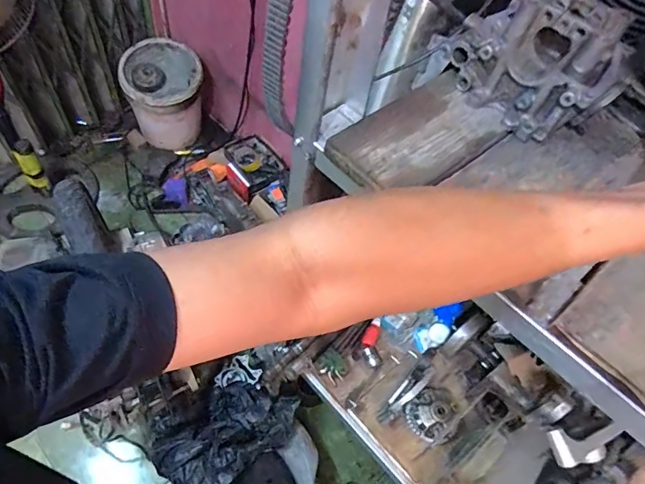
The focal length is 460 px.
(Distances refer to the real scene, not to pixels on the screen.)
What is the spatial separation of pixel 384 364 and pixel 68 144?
1566 millimetres

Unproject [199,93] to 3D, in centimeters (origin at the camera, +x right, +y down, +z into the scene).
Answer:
(-43.4, -51.5, 158.6)

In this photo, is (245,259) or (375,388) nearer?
(245,259)

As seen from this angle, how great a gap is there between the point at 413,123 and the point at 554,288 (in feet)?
0.694

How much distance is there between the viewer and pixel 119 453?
138.5 centimetres

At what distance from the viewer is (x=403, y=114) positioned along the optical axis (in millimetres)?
501

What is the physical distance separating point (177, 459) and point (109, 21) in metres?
1.598

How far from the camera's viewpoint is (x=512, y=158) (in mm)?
510

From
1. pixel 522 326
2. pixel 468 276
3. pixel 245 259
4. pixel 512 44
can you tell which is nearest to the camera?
pixel 245 259

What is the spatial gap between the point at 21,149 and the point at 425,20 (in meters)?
1.382

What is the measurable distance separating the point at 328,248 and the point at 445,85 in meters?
0.349

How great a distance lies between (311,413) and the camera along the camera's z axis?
4.352ft

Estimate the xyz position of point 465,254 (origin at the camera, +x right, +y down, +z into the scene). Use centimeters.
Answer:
(8.5, 0.8, 28.5)

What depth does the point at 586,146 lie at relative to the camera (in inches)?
20.99

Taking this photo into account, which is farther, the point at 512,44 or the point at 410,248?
the point at 512,44

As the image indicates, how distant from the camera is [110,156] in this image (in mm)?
1837

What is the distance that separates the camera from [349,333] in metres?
0.957

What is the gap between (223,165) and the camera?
1721 mm

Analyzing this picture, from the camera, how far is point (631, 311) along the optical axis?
1.338 ft

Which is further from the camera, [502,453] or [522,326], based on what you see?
[502,453]

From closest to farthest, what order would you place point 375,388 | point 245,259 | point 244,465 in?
point 245,259 < point 375,388 < point 244,465

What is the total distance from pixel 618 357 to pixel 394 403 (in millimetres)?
578

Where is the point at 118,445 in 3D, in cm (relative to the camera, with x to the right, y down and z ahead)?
(-65.6, 65.8, 139.5)
